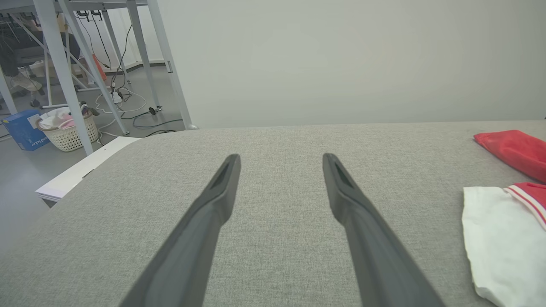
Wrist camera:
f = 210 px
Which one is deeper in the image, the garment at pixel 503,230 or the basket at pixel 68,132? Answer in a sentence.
From the camera's viewpoint, the farther of the basket at pixel 68,132 and the garment at pixel 503,230 is the basket.
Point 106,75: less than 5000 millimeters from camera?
yes
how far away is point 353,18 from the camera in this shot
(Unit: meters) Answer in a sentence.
The range from the camera to point 353,18 is 0.490 meters.
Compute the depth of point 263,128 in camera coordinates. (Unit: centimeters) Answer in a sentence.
In this image, the depth of point 263,128 is roughly 42.8 centimeters.
